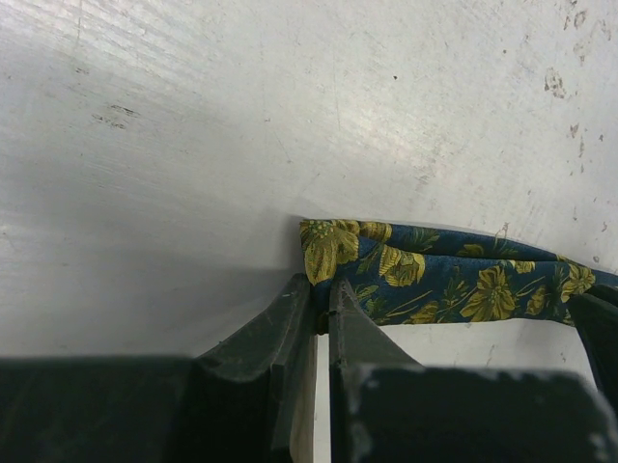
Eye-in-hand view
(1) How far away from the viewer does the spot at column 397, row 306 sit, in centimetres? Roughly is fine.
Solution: Its depth is about 17 cm.
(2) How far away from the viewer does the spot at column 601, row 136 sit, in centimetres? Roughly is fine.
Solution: Its depth is about 24 cm.
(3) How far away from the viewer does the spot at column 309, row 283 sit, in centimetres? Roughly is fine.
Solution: Its depth is about 13 cm.
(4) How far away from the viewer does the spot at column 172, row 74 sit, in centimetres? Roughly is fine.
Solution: Its depth is about 12 cm.
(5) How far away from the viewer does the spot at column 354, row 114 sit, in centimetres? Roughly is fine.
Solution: Its depth is about 15 cm.
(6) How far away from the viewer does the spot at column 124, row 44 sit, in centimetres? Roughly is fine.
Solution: Its depth is about 11 cm.
